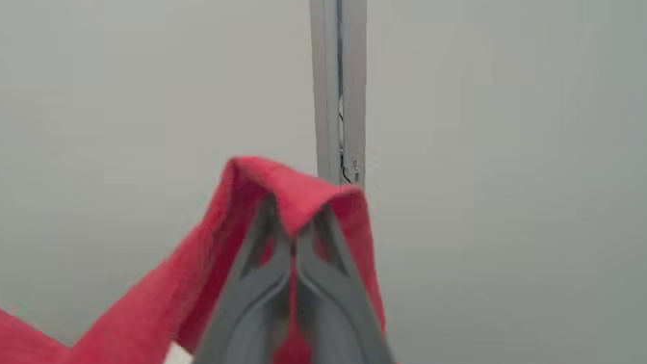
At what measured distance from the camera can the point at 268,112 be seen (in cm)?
52.9

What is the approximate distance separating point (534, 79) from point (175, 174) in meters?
0.41

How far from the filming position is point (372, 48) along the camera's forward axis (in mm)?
480

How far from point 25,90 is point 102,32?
142 mm

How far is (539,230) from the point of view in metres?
0.55

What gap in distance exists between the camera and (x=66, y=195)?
62.4 cm

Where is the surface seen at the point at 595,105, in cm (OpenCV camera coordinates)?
(25.6, -7.3, 46.2)

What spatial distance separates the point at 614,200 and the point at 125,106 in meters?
0.55

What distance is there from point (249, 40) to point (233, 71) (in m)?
0.04

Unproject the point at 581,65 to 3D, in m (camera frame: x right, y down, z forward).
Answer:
(0.238, -0.108, 0.447)

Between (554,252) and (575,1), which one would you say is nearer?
(575,1)

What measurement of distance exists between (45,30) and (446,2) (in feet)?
1.45

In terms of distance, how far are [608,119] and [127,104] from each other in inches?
20.13

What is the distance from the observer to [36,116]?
567 mm

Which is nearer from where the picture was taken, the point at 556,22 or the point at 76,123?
the point at 556,22

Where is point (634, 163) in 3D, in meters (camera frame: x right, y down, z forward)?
(0.307, -0.019, 0.491)

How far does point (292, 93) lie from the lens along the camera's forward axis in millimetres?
516

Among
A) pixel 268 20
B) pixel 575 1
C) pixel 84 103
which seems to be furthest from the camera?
pixel 84 103

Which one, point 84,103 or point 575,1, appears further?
point 84,103

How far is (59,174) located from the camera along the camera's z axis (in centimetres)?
60.9

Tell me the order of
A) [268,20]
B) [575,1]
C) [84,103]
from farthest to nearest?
[84,103] > [268,20] > [575,1]

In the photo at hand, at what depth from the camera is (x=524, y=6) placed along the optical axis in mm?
428

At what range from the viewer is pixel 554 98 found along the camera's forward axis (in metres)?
0.47
